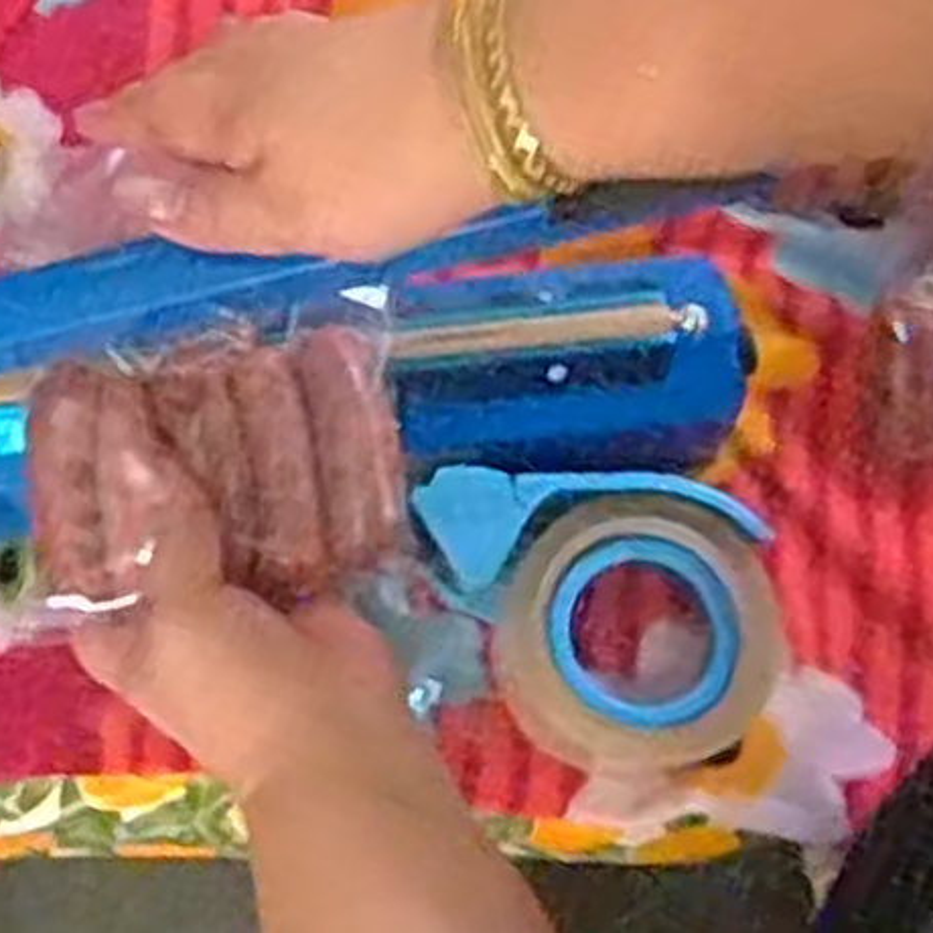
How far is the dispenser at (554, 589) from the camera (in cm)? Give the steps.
Edge pixels: (423, 531), (771, 531)
Actual span ≈ 13.4 cm
Span in pixels = 771 - 423 = 348 px
Focal length ≈ 1620 px
Distance from the camera = focal length * actual span / span in pixels = 1620 * 13.4 / 348 = 62.4 cm
